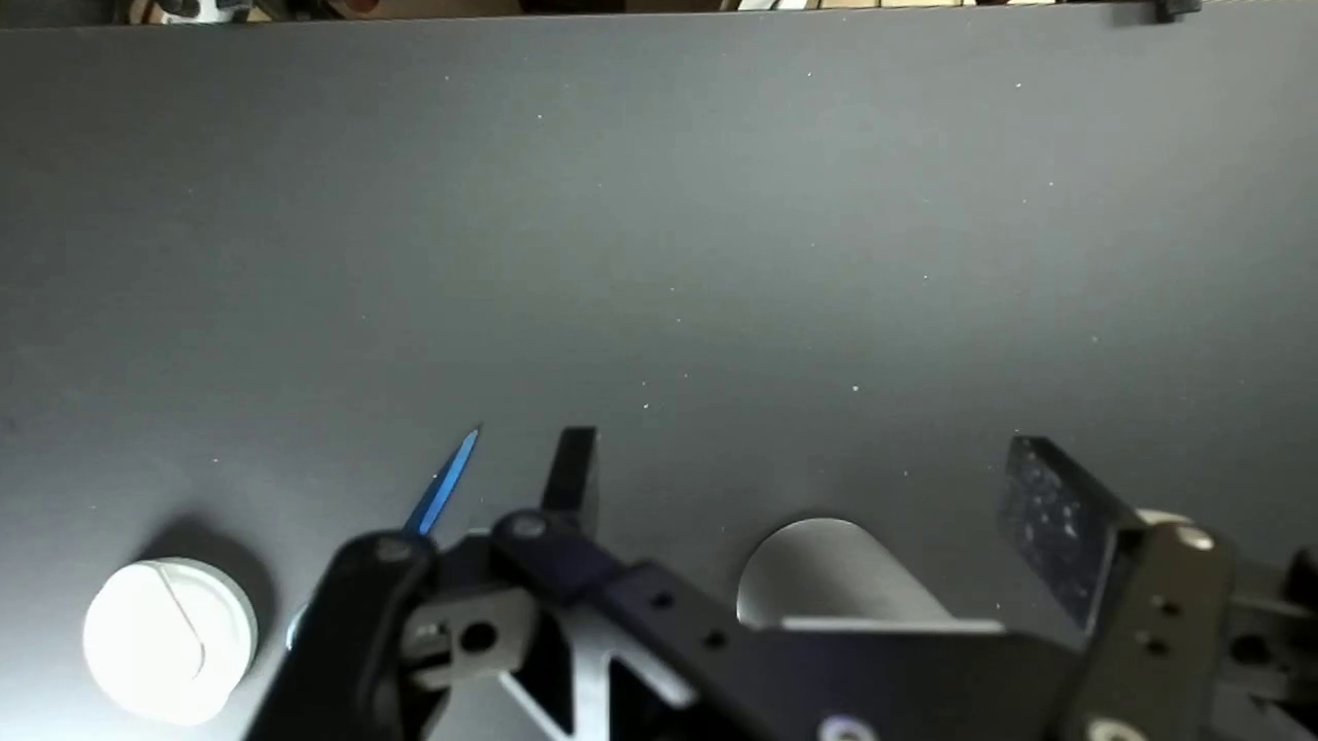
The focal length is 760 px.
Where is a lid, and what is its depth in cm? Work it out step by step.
Position in the image: (171, 640)
Endpoints: (100, 590), (237, 683)
Size in the image = √((237 − 100)² + (683 − 590)²) = 166 px
Real size ≈ 8.7 cm
Depth = focal length × real size / size in the image = 760 × 8.7 / 166 = 39.8 cm
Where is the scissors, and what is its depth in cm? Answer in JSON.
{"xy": [444, 488], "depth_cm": 42.3}
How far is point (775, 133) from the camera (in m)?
0.418
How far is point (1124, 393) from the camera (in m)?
0.448
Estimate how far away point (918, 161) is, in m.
0.425
